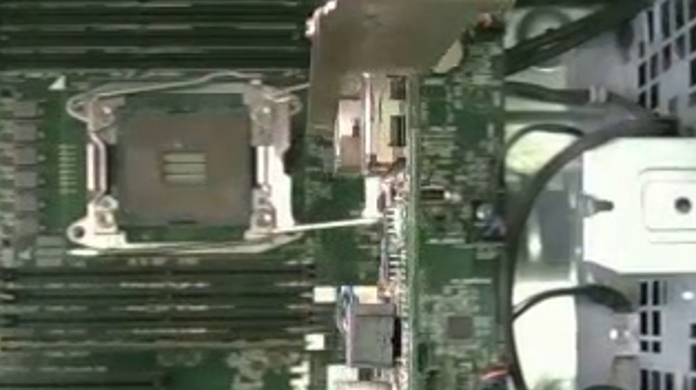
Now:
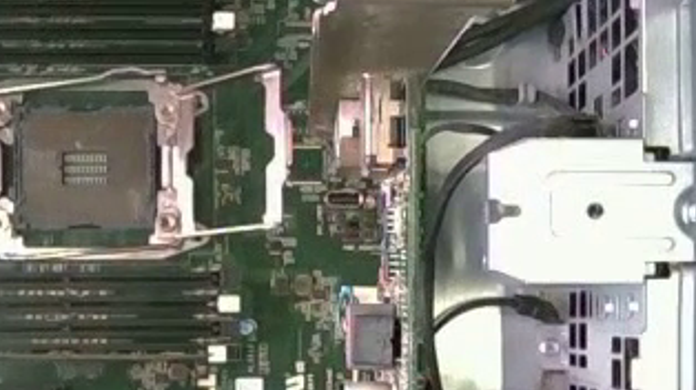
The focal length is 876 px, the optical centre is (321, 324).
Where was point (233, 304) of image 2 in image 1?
[330, 295]
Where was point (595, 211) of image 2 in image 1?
[683, 205]
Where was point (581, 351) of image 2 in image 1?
[655, 337]
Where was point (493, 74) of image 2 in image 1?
[564, 76]
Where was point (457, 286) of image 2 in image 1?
[533, 278]
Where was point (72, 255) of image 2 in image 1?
[172, 250]
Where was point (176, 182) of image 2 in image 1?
[271, 180]
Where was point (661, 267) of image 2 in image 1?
out of view
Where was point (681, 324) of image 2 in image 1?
out of view
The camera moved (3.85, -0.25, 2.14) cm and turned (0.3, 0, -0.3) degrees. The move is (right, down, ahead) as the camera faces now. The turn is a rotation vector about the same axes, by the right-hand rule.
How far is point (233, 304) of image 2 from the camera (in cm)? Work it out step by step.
In image 1: (330, 295)
Lens distortion: small
Corrected for the turn = (330, 295) rotated by (-0.3, 0, 0.3) degrees = (330, 300)
Parallax in x = 330 - 233 = 97 px
Pixels from centre = 330 - 321 = 9 px
Depth = (focal length * move right - pixels from centre * move ahead) / parallax = (876 * 3.85 - 9 * 2.14) / 97 = (3372.6 - 19.26) / 97 = 3353.34 / 97 = 34.6 cm
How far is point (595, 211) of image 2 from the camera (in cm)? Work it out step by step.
In image 1: (683, 205)
Lens distortion: small
Corrected for the turn = (683, 205) rotated by (-0.3, 0, 0.3) degrees = (683, 212)
Parallax in x = 683 - 595 = 88 px
Pixels from centre = 683 - 321 = 362 px
Depth = (focal length * move right - pixels from centre * move ahead) / parallax = (876 * 3.85 - 362 * 2.14) / 88 = (3372.6 - 774.68) / 88 = 2597.92 / 88 = 29.5 cm
